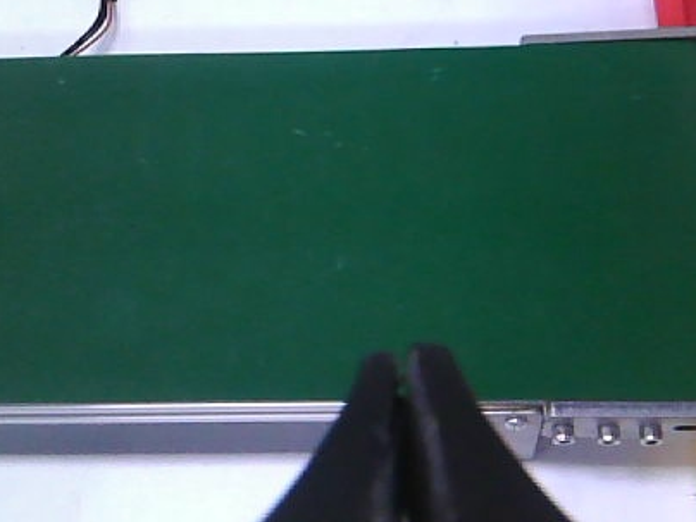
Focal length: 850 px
The depth of point (x=85, y=314) minus the depth of point (x=443, y=371) comes out to 20.9 centimeters.
Looking through the camera, point (x=359, y=410) is about 9.6 centimeters away.
The depth gap between point (x=517, y=471) and the farther point (x=603, y=229) is 22.0 centimeters.
As far as I can tell, point (x=105, y=128) is 34.6 centimeters from the camera.
